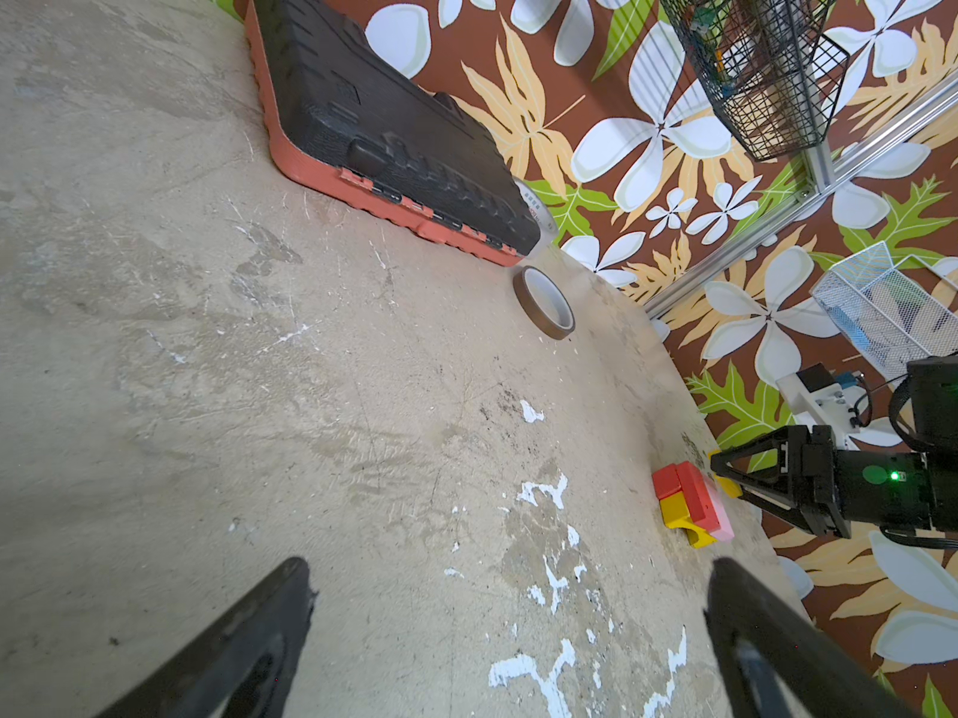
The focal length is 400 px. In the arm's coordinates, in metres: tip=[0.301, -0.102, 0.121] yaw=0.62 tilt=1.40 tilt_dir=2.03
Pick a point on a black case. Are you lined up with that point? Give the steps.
Black case: pixel (357, 115)
Going straight down, the gripper lands at: (297, 690)
Offset right in the image ≈ -0.099 m (measured parallel to the ground, though from here the point appears right of the landing spot)
Offset up in the image ≈ 0.281 m
Image right, in the arm's axes = (cos(yaw), sin(yaw)) = (cos(0.62), sin(0.62)) = (0.814, 0.581)
Image up, in the arm's axes = (-sin(yaw), cos(yaw)) = (-0.581, 0.814)
Move = offset right × image right + offset up × image up = -0.099 × (0.814, 0.581) + 0.281 × (-0.581, 0.814) = (-0.244, 0.171) m
Goal = tip + move = (0.301, -0.102) + (-0.244, 0.171) = (0.057, 0.069) m
Distance to move = √((-0.244)² + 0.171²) = 0.298 m
Lined up (within 0.02 m)? 0.298 ≥ 0.02, so no
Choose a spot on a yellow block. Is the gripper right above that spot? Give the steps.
Yellow block: pixel (676, 514)
Going straight down, the gripper lands at: (297, 690)
Offset right in the image ≈ 0.326 m
Offset up in the image ≈ 0.176 m
Image right, in the arm's axes = (cos(yaw), sin(yaw)) = (cos(0.62), sin(0.62)) = (0.814, 0.581)
Image up, in the arm's axes = (-sin(yaw), cos(yaw)) = (-0.581, 0.814)
Move = offset right × image right + offset up × image up = 0.326 × (0.814, 0.581) + 0.176 × (-0.581, 0.814) = (0.163, 0.333) m
Goal = tip + move = (0.301, -0.102) + (0.163, 0.333) = (0.464, 0.231) m
Distance to move = √(0.163² + 0.333²) = 0.371 m
Lined up (within 0.02 m)? 0.371 ≥ 0.02, so no
